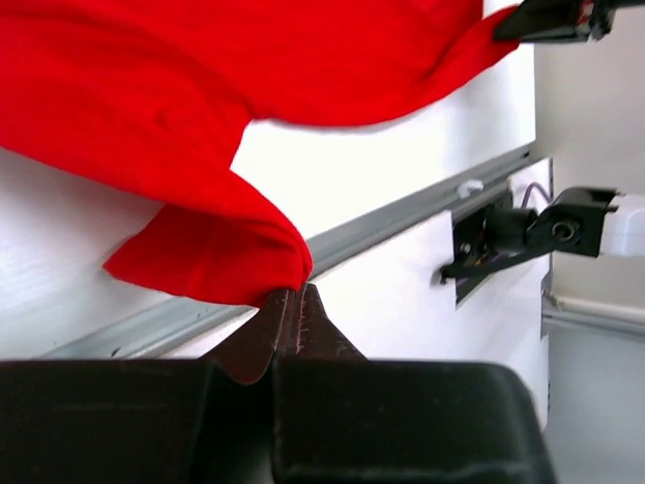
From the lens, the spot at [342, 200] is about 14.0 inches away.
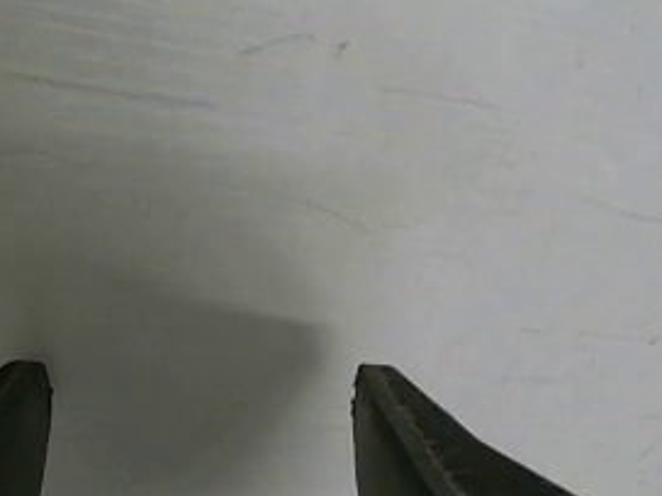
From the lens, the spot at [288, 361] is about 6.4 inches away.
